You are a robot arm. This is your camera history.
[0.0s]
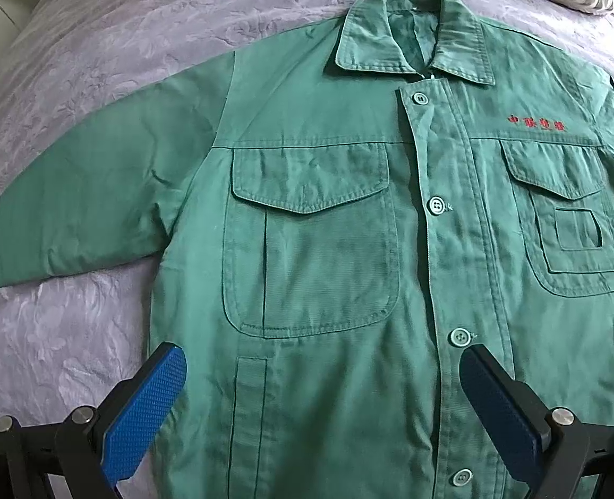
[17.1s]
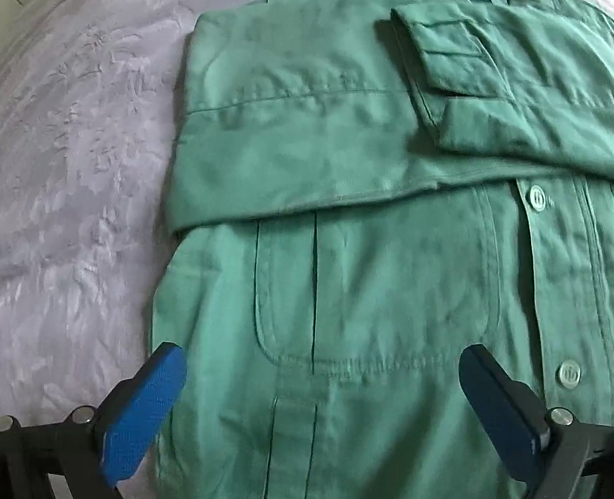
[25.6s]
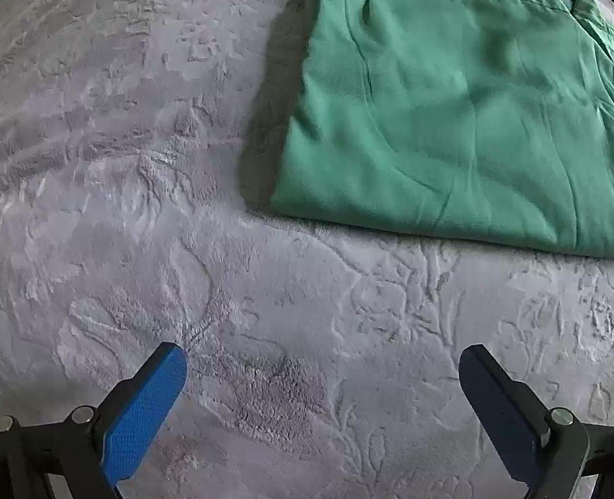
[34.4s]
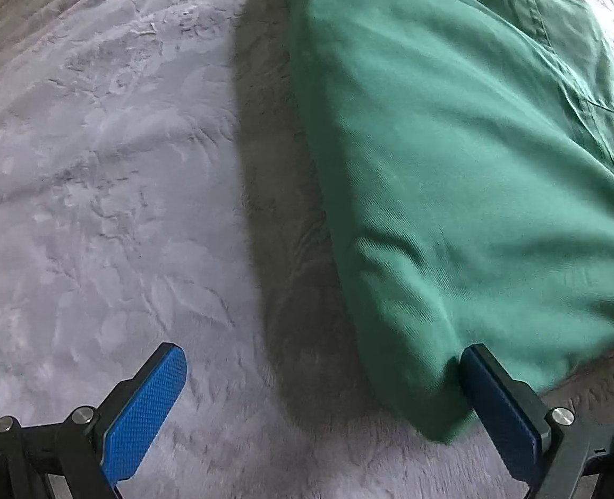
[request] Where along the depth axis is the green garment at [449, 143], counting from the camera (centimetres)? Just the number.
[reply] 12.5
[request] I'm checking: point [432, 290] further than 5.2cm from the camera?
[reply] yes
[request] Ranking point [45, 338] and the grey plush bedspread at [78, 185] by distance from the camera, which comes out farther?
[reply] grey plush bedspread at [78, 185]
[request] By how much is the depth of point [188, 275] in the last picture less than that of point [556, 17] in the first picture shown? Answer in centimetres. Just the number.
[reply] 15.6
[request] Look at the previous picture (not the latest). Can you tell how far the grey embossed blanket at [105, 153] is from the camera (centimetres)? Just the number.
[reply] 22.7
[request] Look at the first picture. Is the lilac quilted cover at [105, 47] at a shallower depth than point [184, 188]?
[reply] no
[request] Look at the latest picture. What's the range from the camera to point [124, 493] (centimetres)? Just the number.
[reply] 13.4
